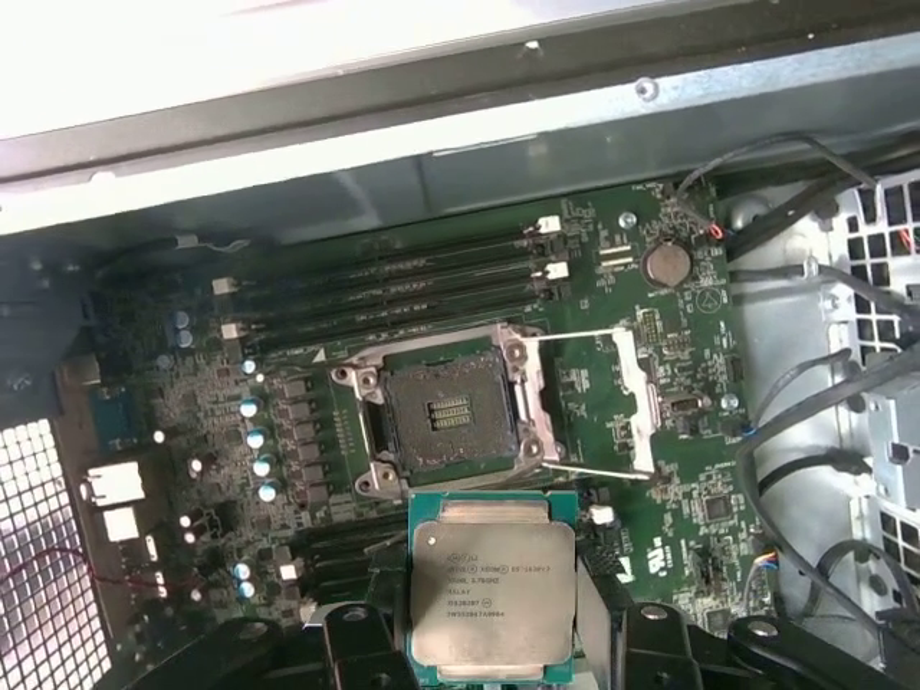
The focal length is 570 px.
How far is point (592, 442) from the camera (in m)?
0.278
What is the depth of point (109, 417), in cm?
26.6
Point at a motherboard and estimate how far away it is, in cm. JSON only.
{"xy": [512, 394], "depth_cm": 27.1}
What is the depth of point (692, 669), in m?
0.088
